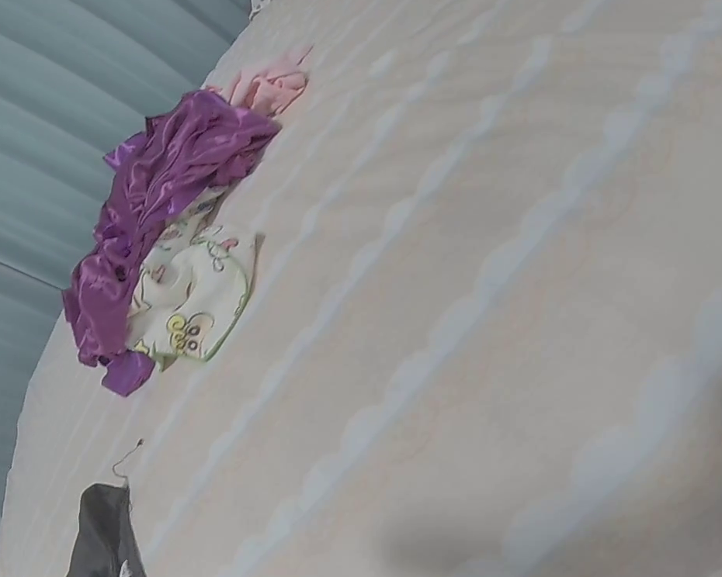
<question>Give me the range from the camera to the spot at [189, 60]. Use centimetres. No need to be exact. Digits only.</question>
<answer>141</answer>
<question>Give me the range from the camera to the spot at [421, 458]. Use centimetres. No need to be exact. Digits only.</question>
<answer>14</answer>
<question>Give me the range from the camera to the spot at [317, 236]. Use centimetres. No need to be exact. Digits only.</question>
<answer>26</answer>
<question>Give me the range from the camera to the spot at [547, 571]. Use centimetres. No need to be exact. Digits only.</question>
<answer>9</answer>
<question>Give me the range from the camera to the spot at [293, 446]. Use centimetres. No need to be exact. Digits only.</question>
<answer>18</answer>
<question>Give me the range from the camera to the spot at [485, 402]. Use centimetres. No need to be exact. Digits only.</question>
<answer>13</answer>
